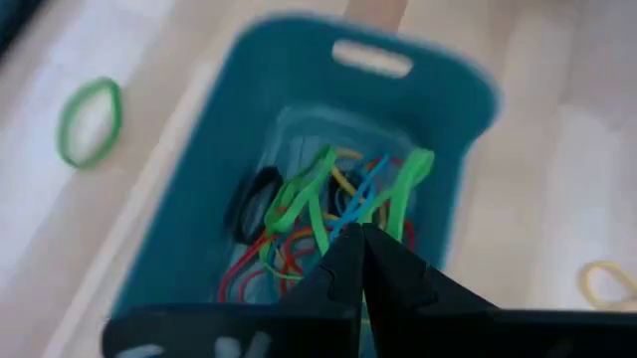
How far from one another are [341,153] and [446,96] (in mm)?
79

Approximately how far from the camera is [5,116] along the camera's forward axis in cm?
24.4

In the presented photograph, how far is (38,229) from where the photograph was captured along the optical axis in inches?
8.76

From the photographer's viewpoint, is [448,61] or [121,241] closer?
[448,61]

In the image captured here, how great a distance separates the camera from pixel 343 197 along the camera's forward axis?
0.201m

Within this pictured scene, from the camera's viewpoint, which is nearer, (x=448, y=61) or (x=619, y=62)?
(x=448, y=61)

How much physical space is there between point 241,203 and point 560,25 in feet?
0.998

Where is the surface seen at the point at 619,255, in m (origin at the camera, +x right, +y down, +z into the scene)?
(0.208, 0.051, 0.223)

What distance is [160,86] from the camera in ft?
0.832

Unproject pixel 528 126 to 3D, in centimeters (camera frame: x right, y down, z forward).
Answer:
(16.0, -4.3, 24.8)

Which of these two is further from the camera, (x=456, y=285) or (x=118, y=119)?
(x=118, y=119)

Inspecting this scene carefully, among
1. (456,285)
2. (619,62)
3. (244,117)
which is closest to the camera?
(456,285)

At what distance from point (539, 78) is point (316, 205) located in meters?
0.217

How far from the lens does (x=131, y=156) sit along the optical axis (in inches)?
9.35

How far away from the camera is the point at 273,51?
18.9cm

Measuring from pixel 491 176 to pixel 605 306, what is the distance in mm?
111

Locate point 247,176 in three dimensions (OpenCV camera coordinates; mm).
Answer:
(-51, -4, 221)

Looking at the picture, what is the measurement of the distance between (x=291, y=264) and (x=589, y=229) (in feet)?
0.698

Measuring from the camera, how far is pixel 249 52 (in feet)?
0.587

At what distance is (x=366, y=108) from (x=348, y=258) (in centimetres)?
17.2

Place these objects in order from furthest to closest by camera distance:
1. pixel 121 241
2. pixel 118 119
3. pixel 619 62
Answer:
pixel 619 62 → pixel 118 119 → pixel 121 241

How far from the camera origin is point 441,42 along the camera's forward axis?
0.268 m

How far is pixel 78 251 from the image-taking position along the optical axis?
0.219 meters
